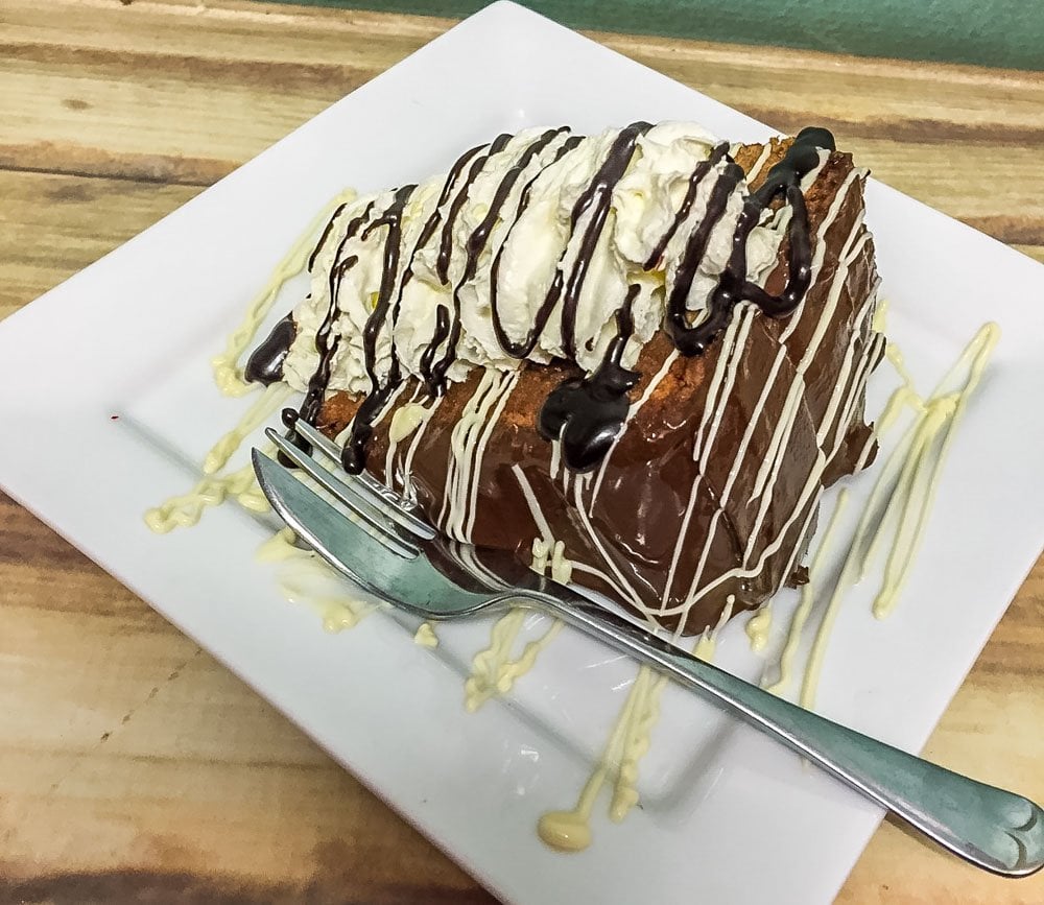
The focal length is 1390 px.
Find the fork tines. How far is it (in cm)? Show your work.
Location: (357, 492)
Edges: (267, 429), (426, 540)
Span in pixels = √((426 − 267)² + (540 − 429)²) = 194 px
Actual span ≈ 3.9 cm
Distance from the camera = focal length × actual span ÷ span in pixels = 1390 × 3.9 ÷ 194 = 27.9 cm
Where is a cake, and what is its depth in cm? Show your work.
Location: (606, 357)
Edges: (277, 326), (867, 373)
Span in pixels = √((867 − 277)² + (373 − 326)²) = 592 px
Actual span ≈ 11.0 cm
Distance from the camera = focal length × actual span ÷ span in pixels = 1390 × 11.0 ÷ 592 = 25.8 cm
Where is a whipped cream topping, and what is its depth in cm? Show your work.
Location: (522, 256)
Edges: (297, 318), (748, 193)
Span in pixels = √((748 − 297)² + (318 − 193)²) = 468 px
Actual span ≈ 8.7 cm
Distance from the camera = focal length × actual span ÷ span in pixels = 1390 × 8.7 ÷ 468 = 25.8 cm
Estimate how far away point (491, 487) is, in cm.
26.4
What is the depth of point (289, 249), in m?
0.32
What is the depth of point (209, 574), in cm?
26.2
